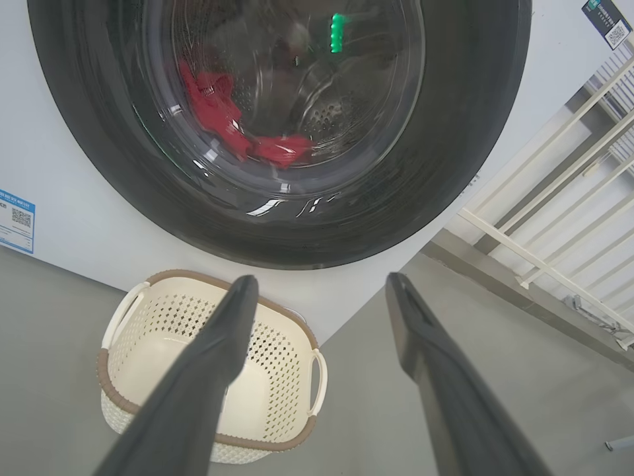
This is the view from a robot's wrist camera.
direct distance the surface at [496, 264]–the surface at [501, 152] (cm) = 143.2
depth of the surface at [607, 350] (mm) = 1685
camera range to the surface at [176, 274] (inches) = 18.3
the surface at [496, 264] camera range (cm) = 159.6
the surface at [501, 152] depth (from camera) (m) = 0.368
